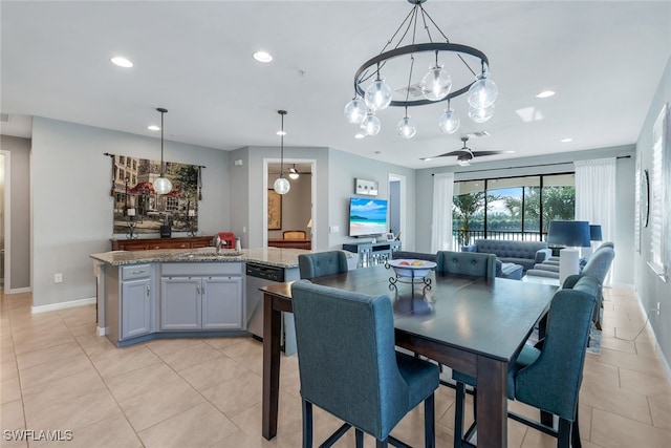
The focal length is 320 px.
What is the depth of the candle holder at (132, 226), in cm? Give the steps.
Opposite edges: (131, 214), (132, 239)
Real size ~ 40.0 cm
Size in the image = sqrt((132 - 131)**2 + (239 - 214)**2) = 25 px
Depth = focal length * real size / size in the image = 320 * 40.0 / 25 = 512.0 cm
